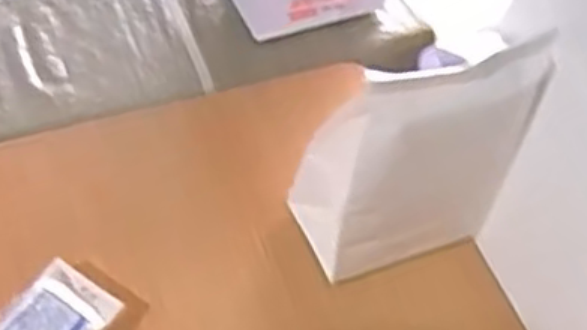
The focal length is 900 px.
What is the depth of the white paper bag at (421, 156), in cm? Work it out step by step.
Edge pixels: (554, 31), (330, 280)
Actual size ≈ 27.5 cm
Apparent size = √((554 − 330)² + (280 − 31)²) = 335 px
Depth = focal length × actual size ÷ apparent size = 900 × 27.5 ÷ 335 = 73.9 cm
